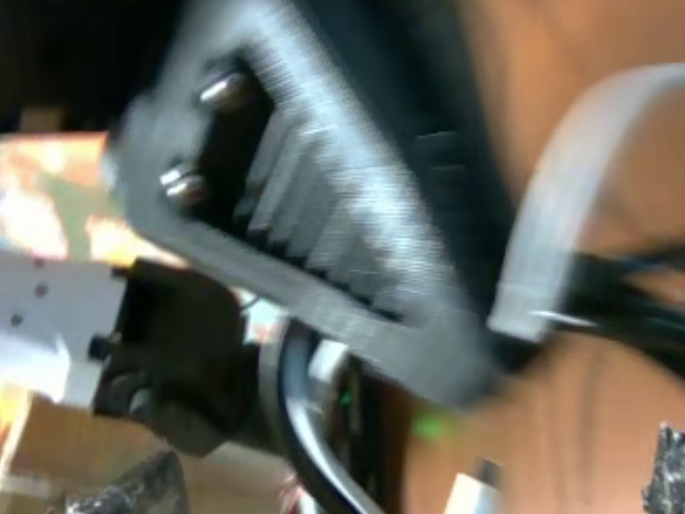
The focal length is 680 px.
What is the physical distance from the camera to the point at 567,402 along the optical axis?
0.309 m

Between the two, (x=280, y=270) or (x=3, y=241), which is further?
(x=3, y=241)

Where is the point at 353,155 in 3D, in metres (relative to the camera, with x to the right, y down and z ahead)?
(0.002, -0.014, 0.098)

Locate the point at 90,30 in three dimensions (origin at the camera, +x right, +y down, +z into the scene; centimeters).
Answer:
(-4.1, -3.7, 11.6)

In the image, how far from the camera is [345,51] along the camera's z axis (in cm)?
10.0

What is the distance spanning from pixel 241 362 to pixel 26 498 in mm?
1162

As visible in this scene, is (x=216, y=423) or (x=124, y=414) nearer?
(x=124, y=414)

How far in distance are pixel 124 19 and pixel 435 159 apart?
0.181 ft

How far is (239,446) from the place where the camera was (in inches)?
15.95

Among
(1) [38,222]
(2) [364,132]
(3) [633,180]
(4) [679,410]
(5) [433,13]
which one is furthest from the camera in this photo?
(1) [38,222]

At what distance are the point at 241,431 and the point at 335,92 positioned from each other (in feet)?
1.071

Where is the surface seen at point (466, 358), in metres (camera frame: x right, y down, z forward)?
(0.018, 0.015, 0.096)

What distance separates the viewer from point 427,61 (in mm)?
112

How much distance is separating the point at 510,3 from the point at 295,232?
45.7 cm

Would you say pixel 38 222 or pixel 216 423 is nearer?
pixel 216 423

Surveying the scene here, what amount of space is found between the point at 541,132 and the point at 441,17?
1.027 ft

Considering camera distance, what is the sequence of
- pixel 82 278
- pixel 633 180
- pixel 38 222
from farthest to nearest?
pixel 38 222 → pixel 82 278 → pixel 633 180

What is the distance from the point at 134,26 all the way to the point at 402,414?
1.088 feet

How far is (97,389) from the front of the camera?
345 mm

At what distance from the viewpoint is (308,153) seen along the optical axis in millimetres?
105

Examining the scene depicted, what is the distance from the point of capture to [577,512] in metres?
0.280

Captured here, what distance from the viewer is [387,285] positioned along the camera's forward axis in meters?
0.103

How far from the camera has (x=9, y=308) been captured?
342mm
